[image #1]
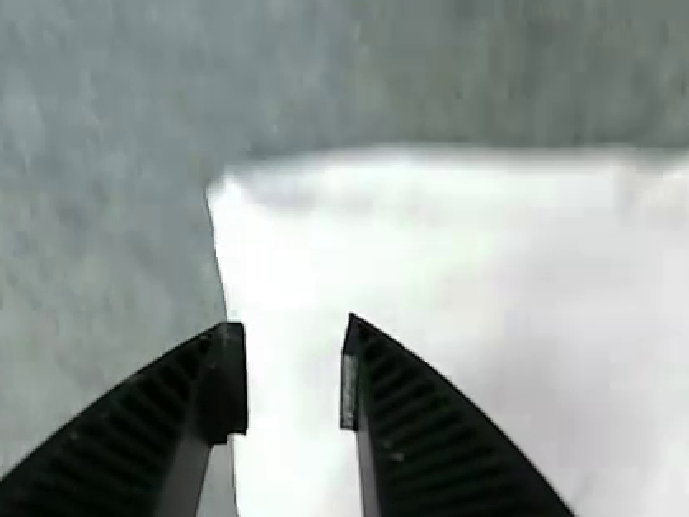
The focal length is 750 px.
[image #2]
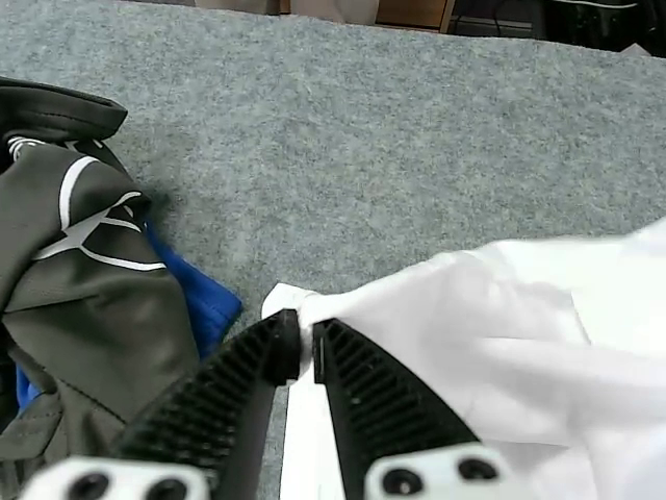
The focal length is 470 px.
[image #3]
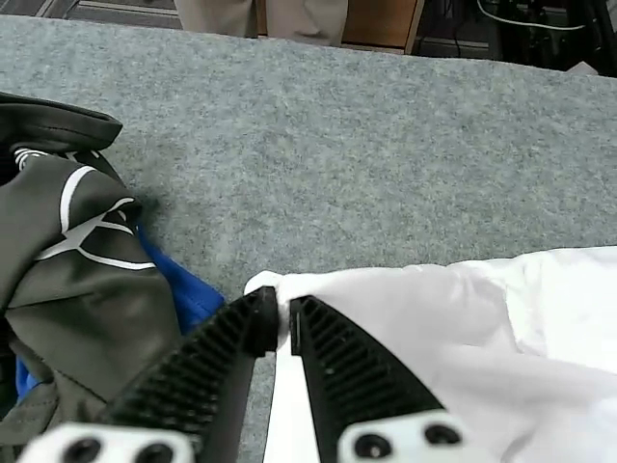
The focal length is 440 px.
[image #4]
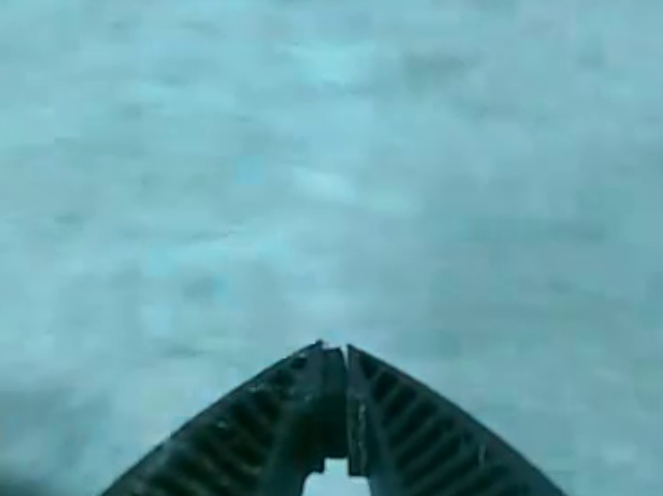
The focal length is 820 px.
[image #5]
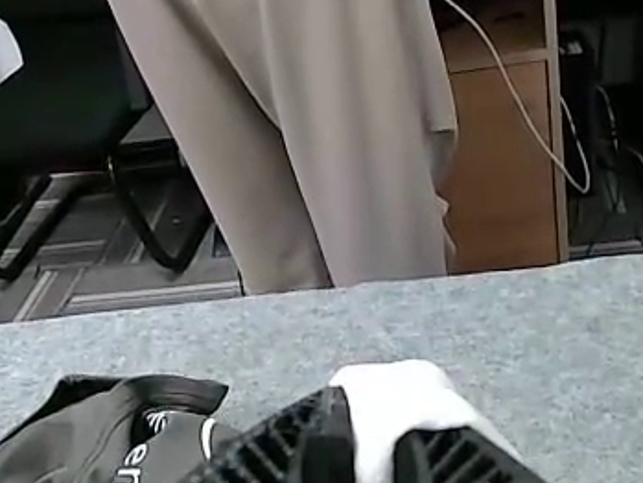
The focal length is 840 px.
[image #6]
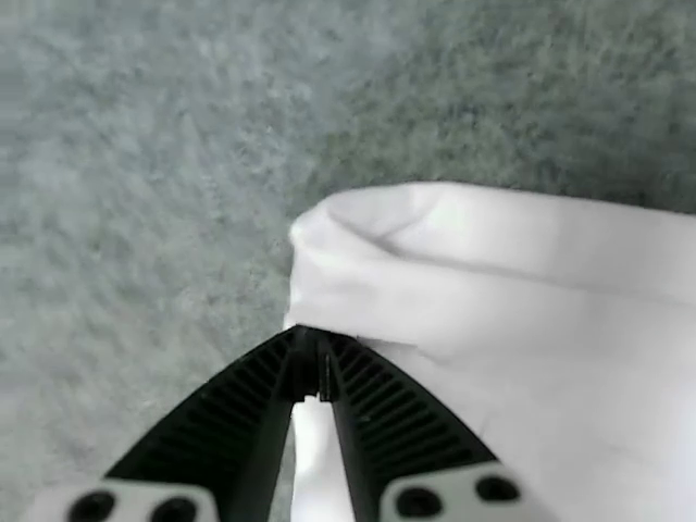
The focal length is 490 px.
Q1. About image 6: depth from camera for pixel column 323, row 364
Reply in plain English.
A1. 4.7in from the camera.

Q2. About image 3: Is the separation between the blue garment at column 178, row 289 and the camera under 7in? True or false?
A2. False

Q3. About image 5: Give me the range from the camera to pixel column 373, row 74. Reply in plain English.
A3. It's 29.0in away.

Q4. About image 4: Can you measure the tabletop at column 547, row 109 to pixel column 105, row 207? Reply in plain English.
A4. Just about 3.5in.

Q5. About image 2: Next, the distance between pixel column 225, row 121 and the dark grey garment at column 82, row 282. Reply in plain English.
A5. Around 6.0in.

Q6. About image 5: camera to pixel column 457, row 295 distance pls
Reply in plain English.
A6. Roughly 24.2in.

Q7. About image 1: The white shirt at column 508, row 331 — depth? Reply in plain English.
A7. It's 9.1in away.

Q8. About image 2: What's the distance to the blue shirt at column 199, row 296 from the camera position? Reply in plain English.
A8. The blue shirt at column 199, row 296 sits about 10.3in away.

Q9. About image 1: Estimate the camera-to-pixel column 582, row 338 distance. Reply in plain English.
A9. Looks like 9.2in.

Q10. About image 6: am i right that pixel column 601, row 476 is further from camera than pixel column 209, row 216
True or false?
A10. True

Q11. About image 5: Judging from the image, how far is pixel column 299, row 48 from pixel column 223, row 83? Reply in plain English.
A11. They're about 3.5in apart.

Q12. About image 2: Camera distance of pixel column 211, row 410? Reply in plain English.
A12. Depth: 3.6in.

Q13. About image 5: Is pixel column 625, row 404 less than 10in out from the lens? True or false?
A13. False

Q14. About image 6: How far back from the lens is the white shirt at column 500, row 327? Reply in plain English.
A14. The depth is 4.9in.

